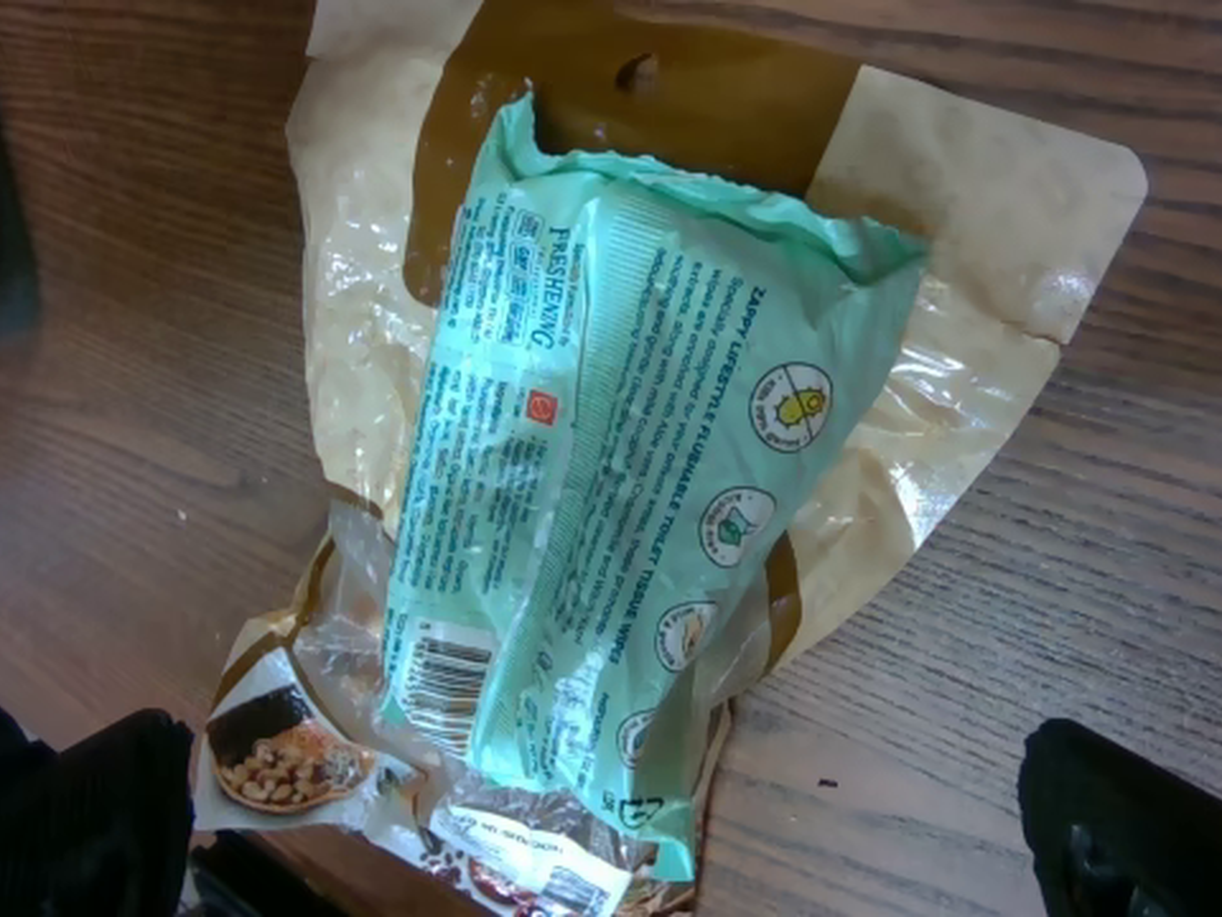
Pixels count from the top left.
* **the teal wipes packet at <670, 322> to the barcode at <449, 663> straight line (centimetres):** 7
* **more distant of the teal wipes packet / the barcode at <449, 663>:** barcode
